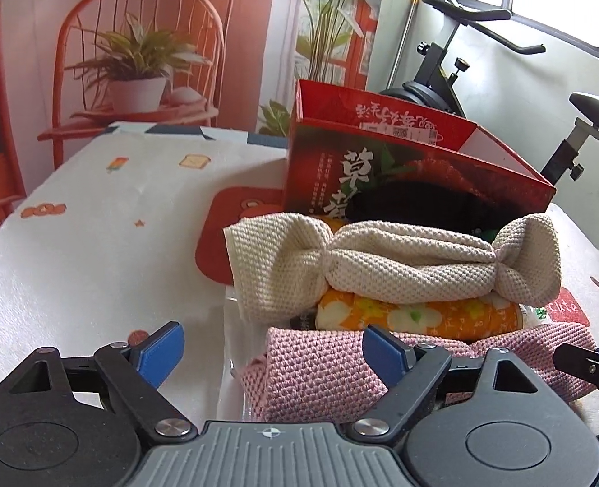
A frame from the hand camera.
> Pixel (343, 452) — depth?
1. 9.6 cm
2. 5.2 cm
2
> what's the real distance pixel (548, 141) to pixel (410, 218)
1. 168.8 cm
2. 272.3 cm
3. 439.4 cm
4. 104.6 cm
4
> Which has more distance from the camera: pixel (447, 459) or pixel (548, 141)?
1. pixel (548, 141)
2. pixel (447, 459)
1
